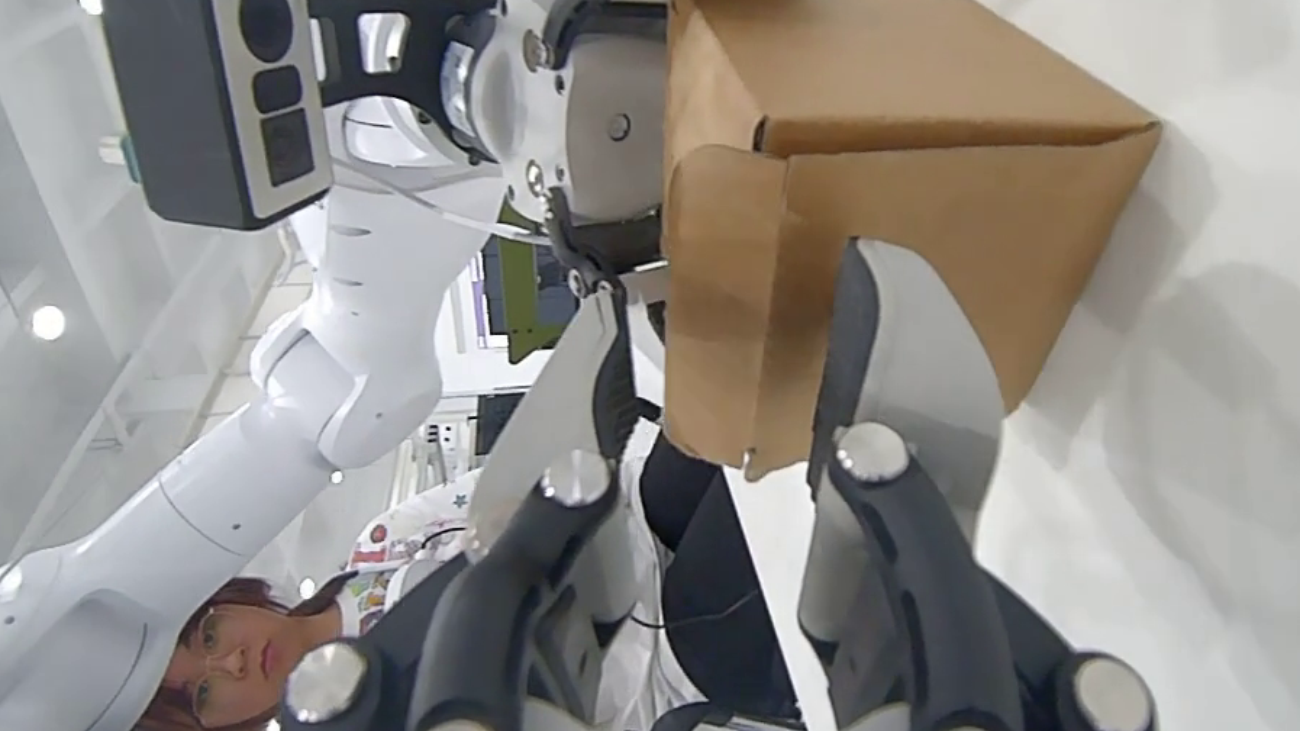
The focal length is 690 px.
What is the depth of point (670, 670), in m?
0.841
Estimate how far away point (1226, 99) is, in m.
0.121
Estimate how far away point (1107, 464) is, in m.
0.155
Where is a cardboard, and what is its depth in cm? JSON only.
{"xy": [825, 118], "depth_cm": 11.8}
